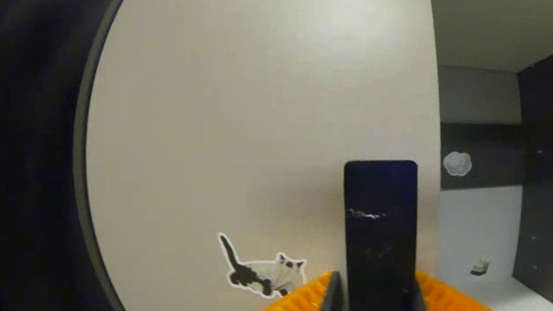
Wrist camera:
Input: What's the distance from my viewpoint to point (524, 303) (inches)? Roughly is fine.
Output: 9 in.
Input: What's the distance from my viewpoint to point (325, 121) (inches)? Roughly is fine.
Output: 5 in.
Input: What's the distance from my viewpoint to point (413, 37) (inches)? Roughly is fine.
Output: 5 in.
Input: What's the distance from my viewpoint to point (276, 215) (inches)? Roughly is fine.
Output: 6 in.
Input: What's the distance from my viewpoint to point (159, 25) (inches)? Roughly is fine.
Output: 7 in.
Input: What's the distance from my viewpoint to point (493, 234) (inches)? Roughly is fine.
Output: 14 in.
